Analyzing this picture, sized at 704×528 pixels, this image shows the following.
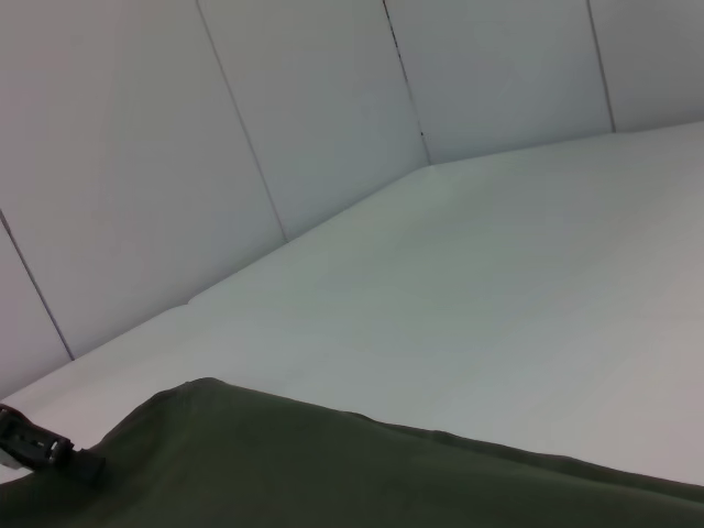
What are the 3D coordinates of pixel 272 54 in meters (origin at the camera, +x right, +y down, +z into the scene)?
(-0.139, -0.345, 1.088)

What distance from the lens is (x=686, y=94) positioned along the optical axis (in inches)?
37.48

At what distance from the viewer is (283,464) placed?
0.456 metres

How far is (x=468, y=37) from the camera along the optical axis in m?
1.149

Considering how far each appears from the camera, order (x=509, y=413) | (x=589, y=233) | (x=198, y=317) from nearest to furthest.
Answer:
(x=509, y=413)
(x=589, y=233)
(x=198, y=317)

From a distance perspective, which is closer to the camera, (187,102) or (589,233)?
(589,233)

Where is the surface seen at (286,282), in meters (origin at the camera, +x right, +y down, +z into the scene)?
(-0.096, 0.021, 0.890)

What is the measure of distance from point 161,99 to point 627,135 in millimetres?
692

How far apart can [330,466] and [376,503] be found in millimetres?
60

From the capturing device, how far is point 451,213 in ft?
3.083

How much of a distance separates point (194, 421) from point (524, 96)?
2.673 feet

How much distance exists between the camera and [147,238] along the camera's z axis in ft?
3.143

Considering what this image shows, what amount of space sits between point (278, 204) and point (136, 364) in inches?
16.51

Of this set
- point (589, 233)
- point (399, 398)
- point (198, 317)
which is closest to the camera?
point (399, 398)

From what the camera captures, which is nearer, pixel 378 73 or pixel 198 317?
pixel 198 317

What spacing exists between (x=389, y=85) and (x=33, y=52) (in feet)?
2.085

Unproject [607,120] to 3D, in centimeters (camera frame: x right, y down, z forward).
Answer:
(38.9, -22.8, 104.8)

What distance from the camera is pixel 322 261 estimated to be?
0.931 meters

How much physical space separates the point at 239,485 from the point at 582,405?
0.751 feet

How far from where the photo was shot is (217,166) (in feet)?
3.375

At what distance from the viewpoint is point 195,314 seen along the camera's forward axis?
892mm

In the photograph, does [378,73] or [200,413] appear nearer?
[200,413]

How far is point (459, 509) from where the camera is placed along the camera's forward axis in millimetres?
353
